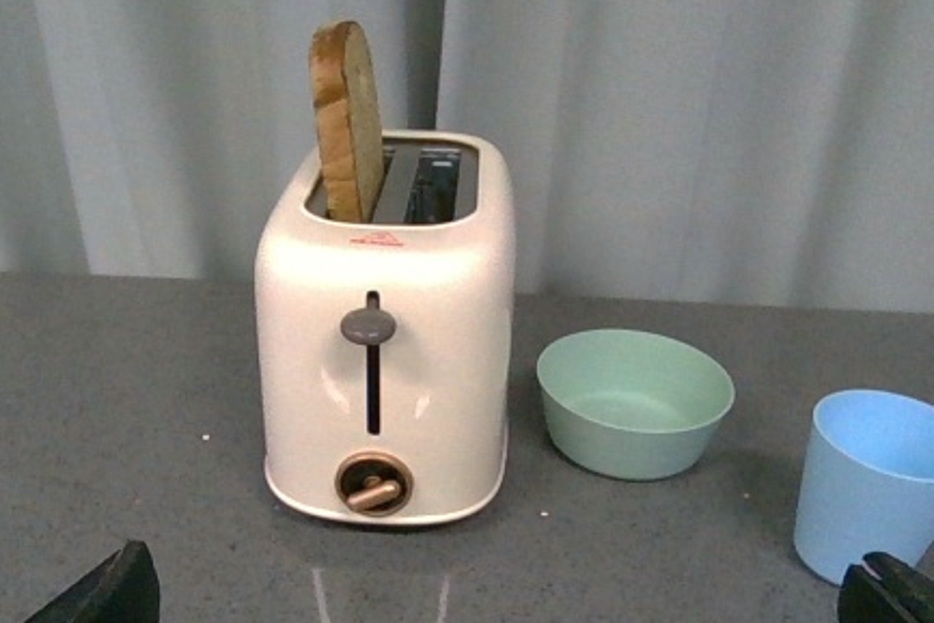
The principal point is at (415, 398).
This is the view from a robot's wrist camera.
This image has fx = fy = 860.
1. Locate the cup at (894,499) in 3D relative to the camera. Output x, y, z in millimetres, where the axes are x right, y down, z forward.
(222, 47, 396)
2. How would the fingertips need to move, in millimetres along the camera axes x right, y down, z forward, to reach the bread slice? Give x, y, z.
(-44, -182, 311)
